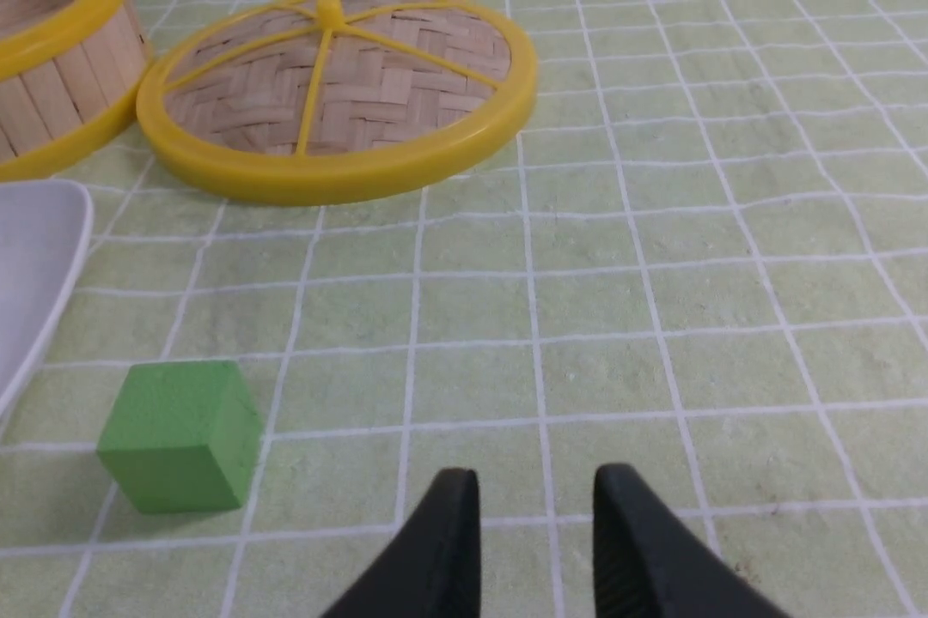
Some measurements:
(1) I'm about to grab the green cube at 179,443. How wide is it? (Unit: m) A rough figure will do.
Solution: about 0.05 m
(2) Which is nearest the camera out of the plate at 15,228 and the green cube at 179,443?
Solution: the green cube
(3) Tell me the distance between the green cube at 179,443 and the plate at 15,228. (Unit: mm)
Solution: about 191 mm
